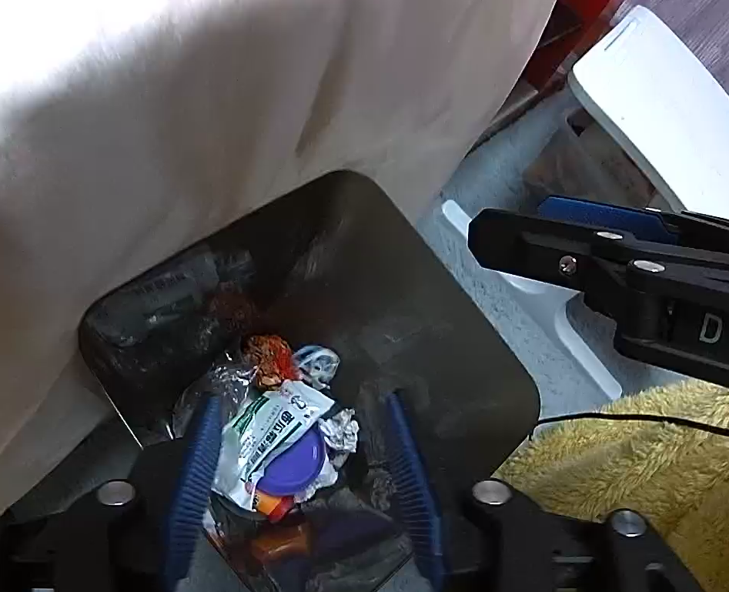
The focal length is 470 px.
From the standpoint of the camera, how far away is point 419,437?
96mm

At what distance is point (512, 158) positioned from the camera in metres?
0.703

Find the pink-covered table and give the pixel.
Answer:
(75, 20)

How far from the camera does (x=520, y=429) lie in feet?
0.839

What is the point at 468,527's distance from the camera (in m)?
0.071

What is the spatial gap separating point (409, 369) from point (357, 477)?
0.137 m

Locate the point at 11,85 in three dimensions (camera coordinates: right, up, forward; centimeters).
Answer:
(-6.7, 4.1, 6.6)

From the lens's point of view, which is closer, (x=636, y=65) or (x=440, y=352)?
(x=440, y=352)

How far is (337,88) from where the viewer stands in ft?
0.553

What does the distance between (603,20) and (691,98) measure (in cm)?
19.5

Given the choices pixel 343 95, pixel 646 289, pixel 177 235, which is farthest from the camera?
pixel 177 235

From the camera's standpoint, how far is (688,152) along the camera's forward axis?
1.428 ft

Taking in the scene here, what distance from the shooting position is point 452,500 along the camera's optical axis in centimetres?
7.7

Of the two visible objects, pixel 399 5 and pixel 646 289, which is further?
pixel 399 5

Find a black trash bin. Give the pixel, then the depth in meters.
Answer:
[460,343], 0.290 meters

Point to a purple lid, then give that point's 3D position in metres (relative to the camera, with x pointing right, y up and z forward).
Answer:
[290,466], at (-0.060, -0.146, 0.382)

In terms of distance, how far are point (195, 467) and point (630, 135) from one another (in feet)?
1.478

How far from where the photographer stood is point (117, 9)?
0.080 meters

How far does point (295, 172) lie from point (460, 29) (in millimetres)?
106

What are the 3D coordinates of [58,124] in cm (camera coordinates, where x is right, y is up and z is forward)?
(-6.3, 3.6, 8.0)
